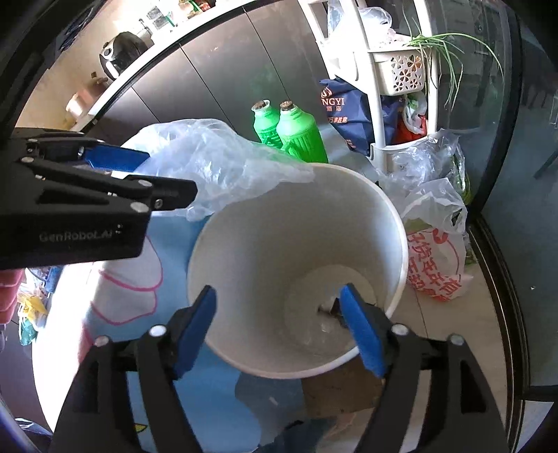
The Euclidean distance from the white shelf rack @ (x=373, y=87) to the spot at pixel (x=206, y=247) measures 49.2 centimeters.
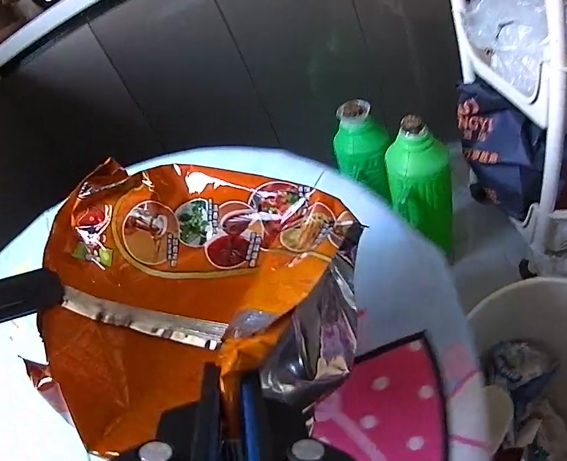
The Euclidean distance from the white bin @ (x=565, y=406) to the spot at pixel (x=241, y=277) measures 41.4 centimeters.
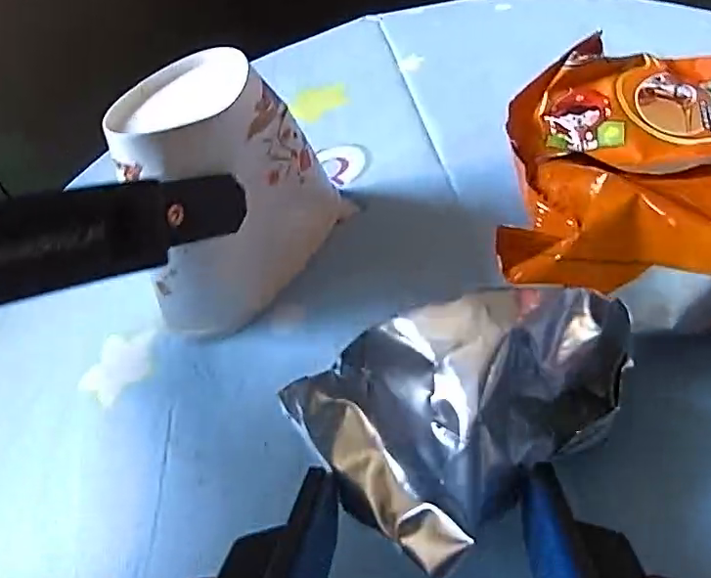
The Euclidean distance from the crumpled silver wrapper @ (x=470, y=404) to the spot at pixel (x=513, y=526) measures 5.5 centimeters.
